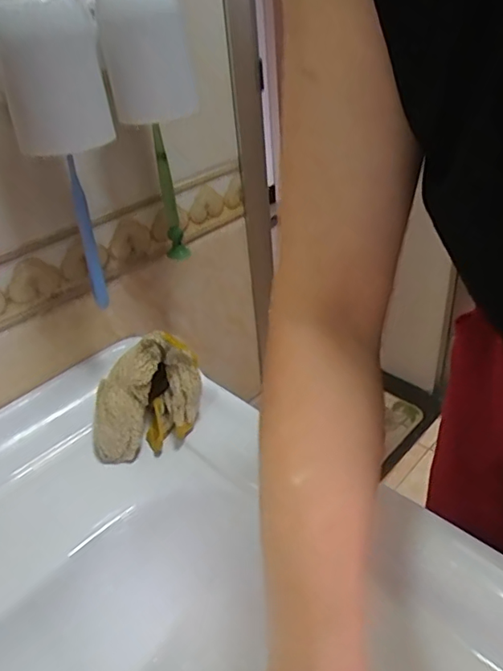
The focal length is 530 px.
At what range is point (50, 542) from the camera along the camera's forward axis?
1.428 ft

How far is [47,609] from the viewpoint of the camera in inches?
16.14

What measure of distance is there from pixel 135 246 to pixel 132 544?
29.4 centimetres

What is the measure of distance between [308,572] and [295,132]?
0.225 meters

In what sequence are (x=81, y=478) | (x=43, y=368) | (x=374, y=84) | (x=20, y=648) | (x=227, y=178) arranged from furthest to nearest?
(x=227, y=178), (x=43, y=368), (x=81, y=478), (x=20, y=648), (x=374, y=84)

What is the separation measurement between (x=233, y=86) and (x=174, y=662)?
1.831 feet

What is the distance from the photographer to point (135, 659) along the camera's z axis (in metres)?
0.422

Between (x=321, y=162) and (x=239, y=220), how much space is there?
0.405m

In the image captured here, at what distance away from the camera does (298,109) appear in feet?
0.893

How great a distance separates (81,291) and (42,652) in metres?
0.311

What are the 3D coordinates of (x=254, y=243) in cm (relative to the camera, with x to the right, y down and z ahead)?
(0.4, -12.2, 70.0)

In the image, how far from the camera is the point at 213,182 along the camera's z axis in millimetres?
615

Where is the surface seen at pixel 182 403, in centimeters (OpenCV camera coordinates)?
(-6.3, 6.2, 49.3)

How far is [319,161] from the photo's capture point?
26.9 cm

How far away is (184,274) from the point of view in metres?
0.628

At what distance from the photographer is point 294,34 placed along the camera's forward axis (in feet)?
0.827

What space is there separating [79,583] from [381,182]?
37.5cm

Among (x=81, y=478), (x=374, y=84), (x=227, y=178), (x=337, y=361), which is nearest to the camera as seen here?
(x=374, y=84)

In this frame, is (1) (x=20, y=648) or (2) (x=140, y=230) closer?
(1) (x=20, y=648)

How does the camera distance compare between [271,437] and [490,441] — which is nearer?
[271,437]

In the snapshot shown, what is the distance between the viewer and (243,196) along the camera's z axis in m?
0.654

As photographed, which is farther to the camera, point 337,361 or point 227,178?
point 227,178

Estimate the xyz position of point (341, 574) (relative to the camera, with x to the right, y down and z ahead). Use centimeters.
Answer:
(4.4, 11.9, 26.7)
